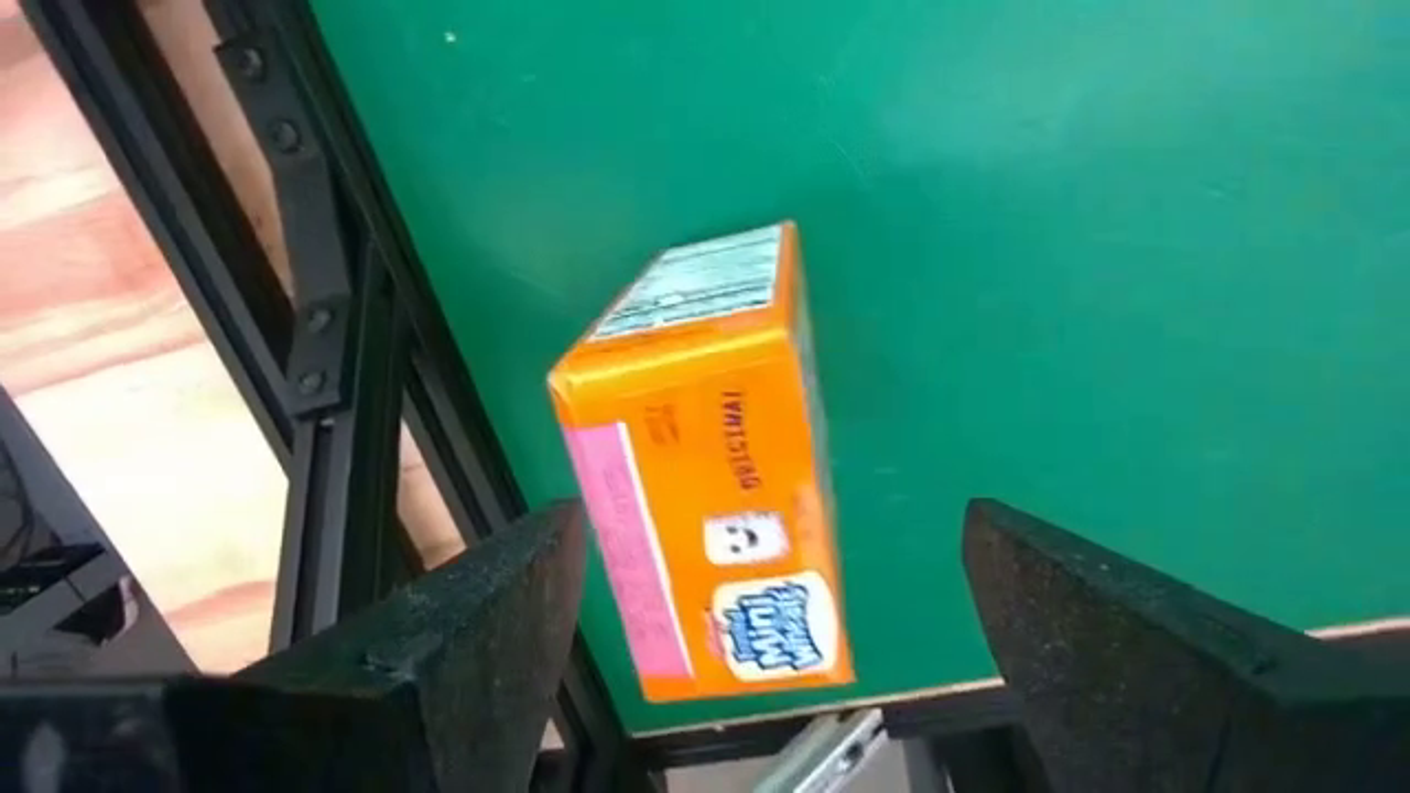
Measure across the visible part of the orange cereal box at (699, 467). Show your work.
True size ≈ 4.2 cm
Endpoints: (580, 482), (821, 452)
Size in the image = √((821 - 580)² + (482 - 452)²) = 243 px
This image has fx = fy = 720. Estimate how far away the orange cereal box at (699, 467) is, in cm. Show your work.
Depth = focal length · true size / size in the image = 720 · 4.2 / 243 = 12.4 cm
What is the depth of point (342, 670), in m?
0.058
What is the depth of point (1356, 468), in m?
0.245
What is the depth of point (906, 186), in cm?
22.1
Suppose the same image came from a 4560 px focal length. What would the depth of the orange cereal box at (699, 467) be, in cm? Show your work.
Depth = focal length · true size / size in the image = 4560 · 4.2 / 243 = 78.8 cm
